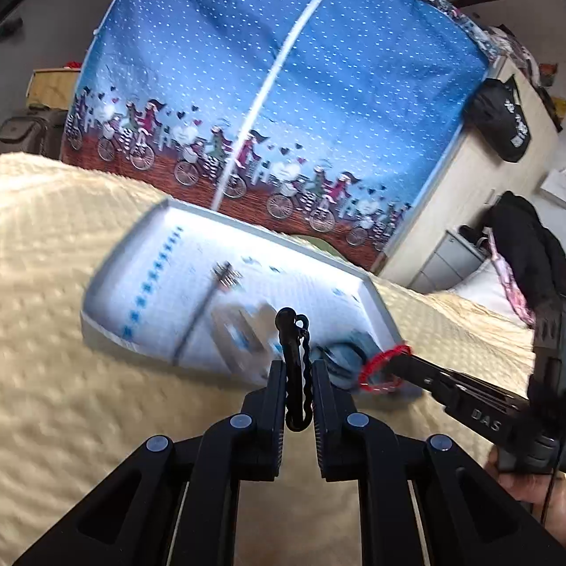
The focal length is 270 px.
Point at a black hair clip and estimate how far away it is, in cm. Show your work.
Location: (295, 345)
Endpoints: (290, 308), (302, 431)
Size in pixels = sqrt((302 - 290)**2 + (431 - 308)**2) = 124 px
True size ~ 5.8 cm
Depth = focal length * true size / size in pixels = 270 * 5.8 / 124 = 12.6 cm
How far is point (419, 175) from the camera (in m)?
0.986
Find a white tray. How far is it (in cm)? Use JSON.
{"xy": [160, 257], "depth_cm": 28.3}
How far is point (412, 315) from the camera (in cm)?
46.5
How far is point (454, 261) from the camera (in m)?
1.150
